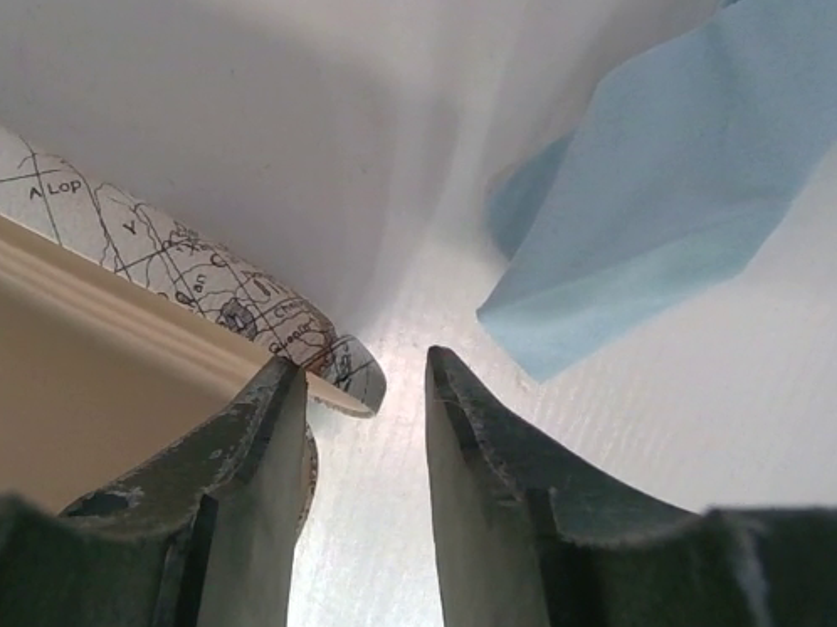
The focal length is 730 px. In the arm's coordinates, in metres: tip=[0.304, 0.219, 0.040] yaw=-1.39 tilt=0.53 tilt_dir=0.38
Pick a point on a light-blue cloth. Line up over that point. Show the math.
Light-blue cloth: at (641, 209)
Spot straight below the gripper: (365, 354)
Error right in the image ≈ 0.054 m
Error up in the image ≈ 0.030 m
Image right, in the arm's axes = (cos(yaw), sin(yaw)) = (cos(-1.39), sin(-1.39)) = (0.180, -0.984)
Image up, in the arm's axes = (-sin(yaw), cos(yaw)) = (0.984, 0.180)
Move = error right × image right + error up × image up = 0.054 × (0.180, -0.984) + 0.030 × (0.984, 0.180) = (0.039, -0.048) m
Target = tip + move = (0.304, 0.219) + (0.039, -0.048) = (0.343, 0.171) m
Distance to move = √(0.039² + (-0.048)²) = 0.062 m
Already lined up (within 0.02 m)? 0.062 ≥ 0.02, so no
